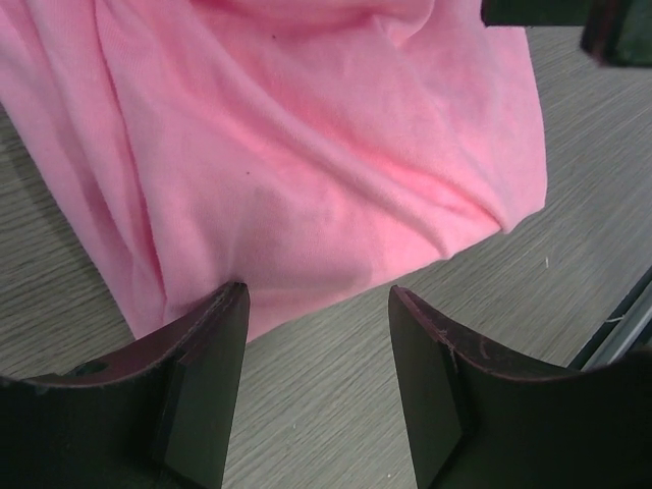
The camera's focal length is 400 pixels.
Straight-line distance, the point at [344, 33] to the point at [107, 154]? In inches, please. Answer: 3.5 in
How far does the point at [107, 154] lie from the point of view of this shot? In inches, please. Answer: 4.9 in
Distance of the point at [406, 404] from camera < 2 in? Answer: No
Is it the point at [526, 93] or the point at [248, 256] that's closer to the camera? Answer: The point at [248, 256]
